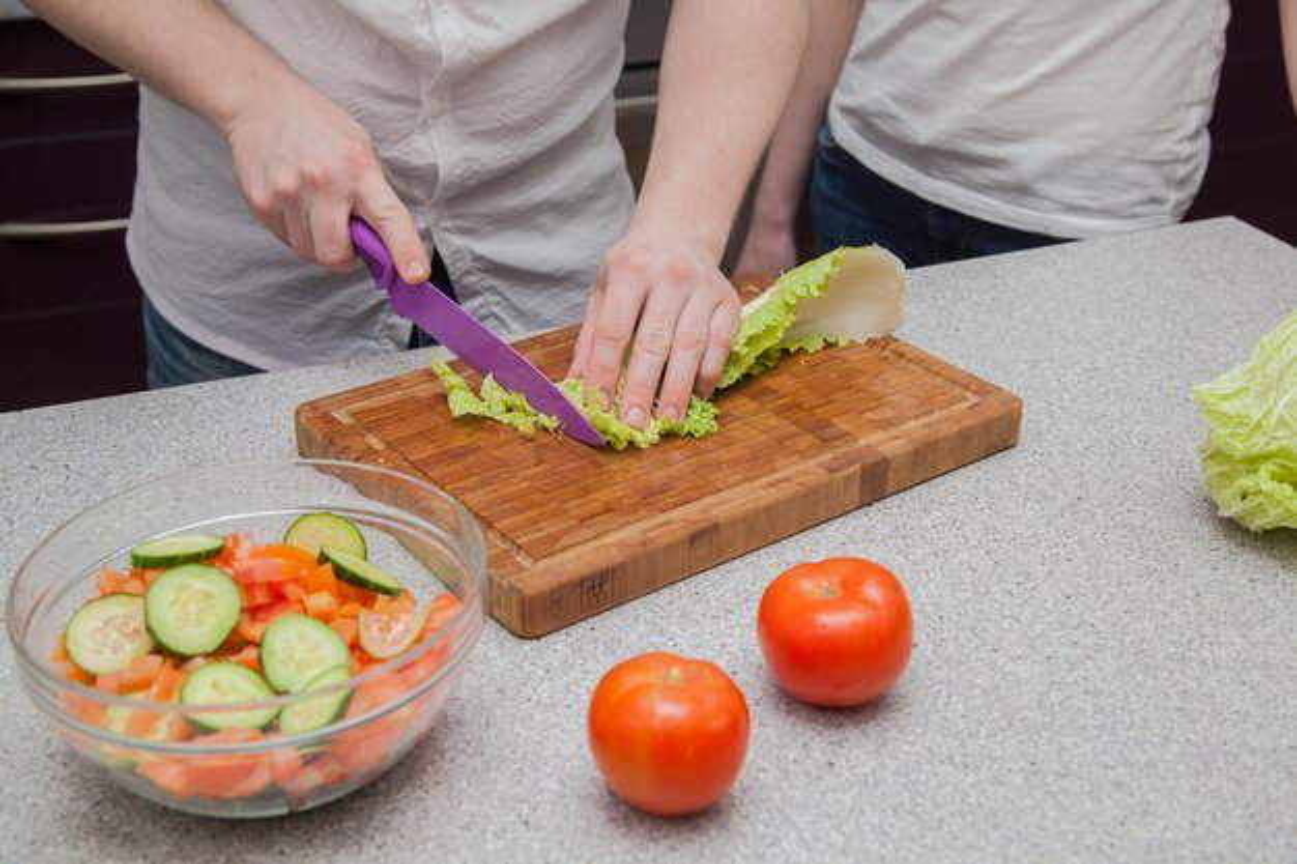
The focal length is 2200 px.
### need width of the red tomato seen at (668, 732)
Use inches. Roughly is fine.
3 inches

### Can you measure the red tomato seen at (668, 732) to the kitchen knife seen at (469, 336), in inches? Roughly is fine.
15 inches

### Is the cucumber slice seen at (191, 610) small enough across to fit a 2.2 inches opening?
yes

### How much length does the wooden cutting board have, in inches? Roughly is fine.
16 inches

### For this image, determine the depth of the cucumber slice seen at (191, 610). Use inches. Roughly is fine.
38 inches

